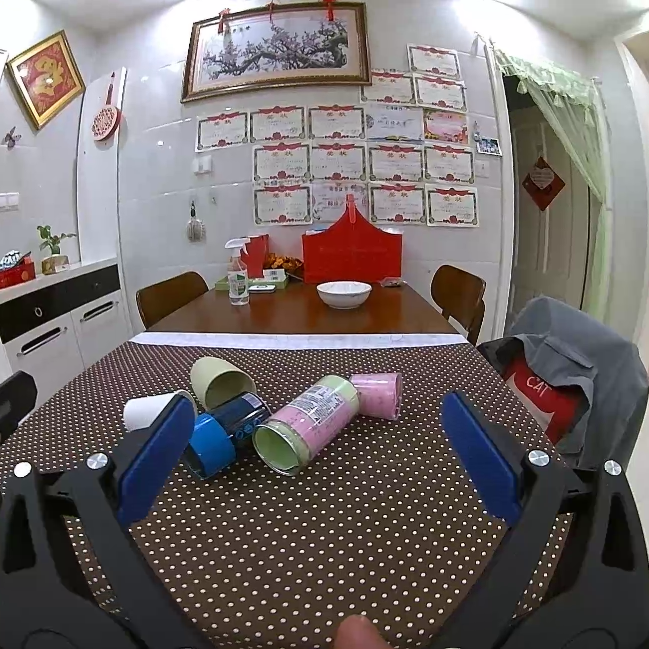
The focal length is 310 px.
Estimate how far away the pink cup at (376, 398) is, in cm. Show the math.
True size ≈ 6.3 cm
Endpoints: (376, 373), (376, 417)
Size in the image = 417 − 373 = 44 px
Distance = focal length × true size / size in the image = 310 × 6.3 / 44 = 44.4 cm
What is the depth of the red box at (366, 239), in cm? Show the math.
True size ≈ 44.0 cm
Endpoints: (301, 239), (402, 239)
Size in the image = 402 − 301 = 101 px
Distance = focal length × true size / size in the image = 310 × 44.0 / 101 = 135.0 cm
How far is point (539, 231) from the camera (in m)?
1.947
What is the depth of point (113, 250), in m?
1.564
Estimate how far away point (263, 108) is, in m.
1.323
